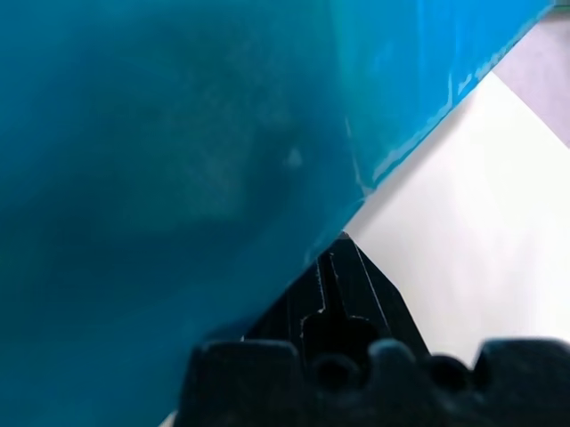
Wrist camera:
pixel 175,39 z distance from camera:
9.9 centimetres
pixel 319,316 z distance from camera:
6.6 centimetres
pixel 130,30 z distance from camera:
9.5 centimetres
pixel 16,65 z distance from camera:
8.6 centimetres
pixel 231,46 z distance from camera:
10.4 centimetres
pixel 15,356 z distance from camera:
8.3 centimetres
